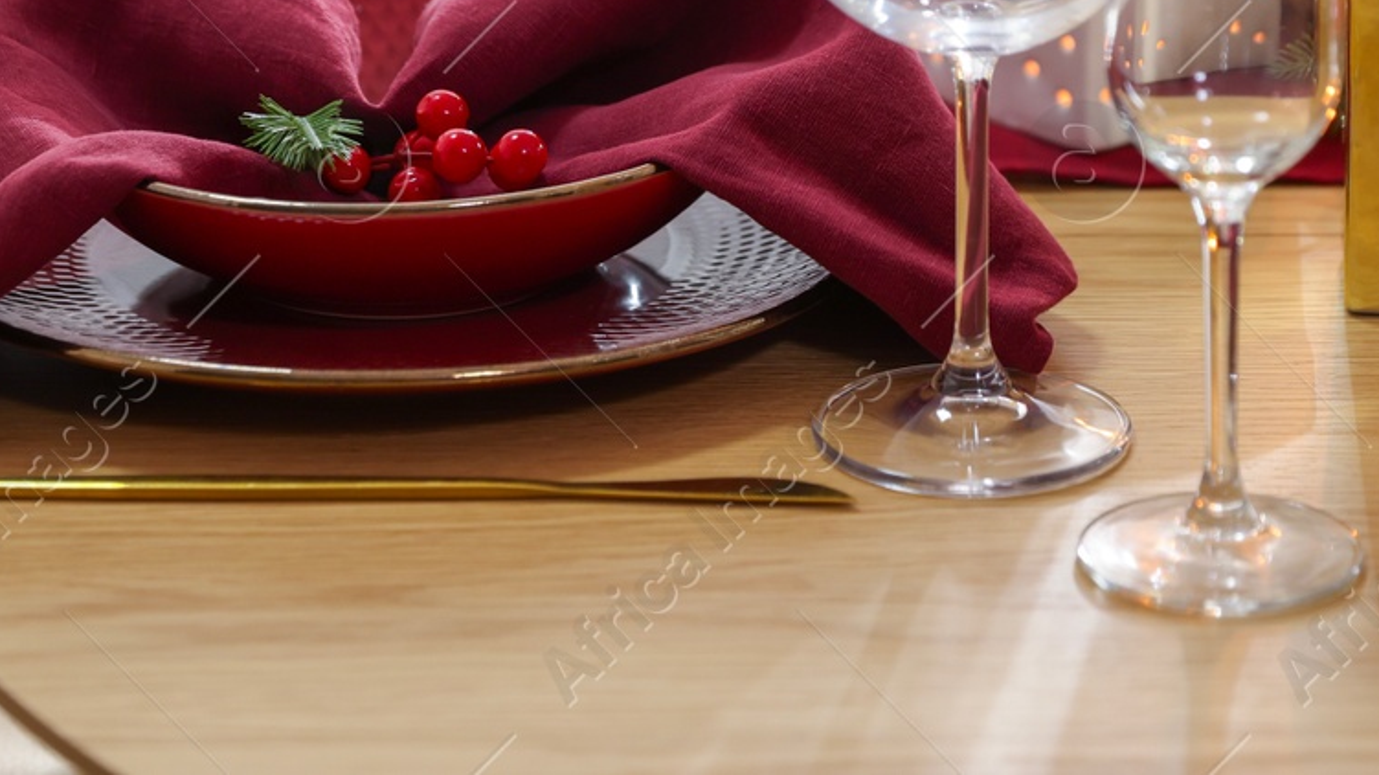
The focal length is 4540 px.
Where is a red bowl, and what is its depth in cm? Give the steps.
Pixel: (403, 230)
Edges: (114, 217), (691, 201)
Span in the image = √((691 − 114)² + (217 − 201)²) = 577 px
Real span ≈ 16.0 cm
Distance = focal length × real span ÷ span in the image = 4540 × 16.0 ÷ 577 = 125.9 cm
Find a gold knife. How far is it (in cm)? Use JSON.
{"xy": [393, 485], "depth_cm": 120.7}
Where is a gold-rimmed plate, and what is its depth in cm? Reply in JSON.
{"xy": [415, 357], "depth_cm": 125.1}
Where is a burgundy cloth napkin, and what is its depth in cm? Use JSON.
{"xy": [494, 41], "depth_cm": 134.9}
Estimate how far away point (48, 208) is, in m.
1.234
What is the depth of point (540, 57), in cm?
135.1
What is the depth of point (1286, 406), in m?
1.250
